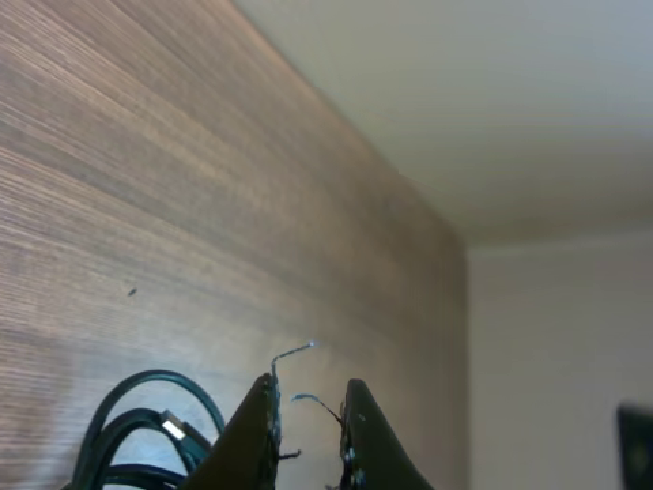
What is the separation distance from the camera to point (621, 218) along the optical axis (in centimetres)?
73.8

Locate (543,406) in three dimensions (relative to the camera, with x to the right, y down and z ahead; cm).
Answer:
(36.3, 27.0, 74.5)

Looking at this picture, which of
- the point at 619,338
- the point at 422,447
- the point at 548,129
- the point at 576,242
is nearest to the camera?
the point at 548,129

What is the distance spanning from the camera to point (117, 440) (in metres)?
0.26

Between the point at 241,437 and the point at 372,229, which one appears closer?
the point at 241,437

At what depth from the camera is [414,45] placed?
0.46m

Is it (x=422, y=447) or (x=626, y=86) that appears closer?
(x=626, y=86)

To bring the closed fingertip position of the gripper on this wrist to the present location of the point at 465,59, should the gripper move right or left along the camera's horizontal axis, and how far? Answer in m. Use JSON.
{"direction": "right", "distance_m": 0.151}

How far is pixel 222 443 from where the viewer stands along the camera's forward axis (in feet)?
0.21

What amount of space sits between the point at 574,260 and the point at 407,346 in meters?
0.39

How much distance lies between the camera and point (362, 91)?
522 millimetres

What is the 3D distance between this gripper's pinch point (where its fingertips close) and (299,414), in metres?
0.34

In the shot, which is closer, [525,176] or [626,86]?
[626,86]

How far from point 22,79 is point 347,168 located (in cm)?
36.2

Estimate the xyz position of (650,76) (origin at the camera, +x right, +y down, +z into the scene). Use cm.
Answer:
(34.4, -17.8, 47.5)

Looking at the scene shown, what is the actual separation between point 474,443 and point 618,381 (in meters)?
0.25

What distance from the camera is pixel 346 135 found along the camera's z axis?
0.56 m

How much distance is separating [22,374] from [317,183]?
1.087ft

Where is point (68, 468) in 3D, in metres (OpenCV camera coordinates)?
(-0.146, 0.126, 0.242)

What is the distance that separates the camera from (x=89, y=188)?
0.27 m

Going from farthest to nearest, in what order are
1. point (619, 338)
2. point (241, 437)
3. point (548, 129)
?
point (619, 338) → point (548, 129) → point (241, 437)

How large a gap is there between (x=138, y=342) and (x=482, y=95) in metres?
0.45

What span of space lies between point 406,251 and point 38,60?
0.51m

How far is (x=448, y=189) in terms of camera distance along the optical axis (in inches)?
27.71

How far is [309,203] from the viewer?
472 millimetres

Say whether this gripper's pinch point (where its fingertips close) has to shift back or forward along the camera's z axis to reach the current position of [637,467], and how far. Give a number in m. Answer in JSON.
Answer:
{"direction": "forward", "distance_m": 0.090}

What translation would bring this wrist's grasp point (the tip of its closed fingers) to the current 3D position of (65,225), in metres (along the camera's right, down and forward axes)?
(-0.152, -0.046, 0.163)
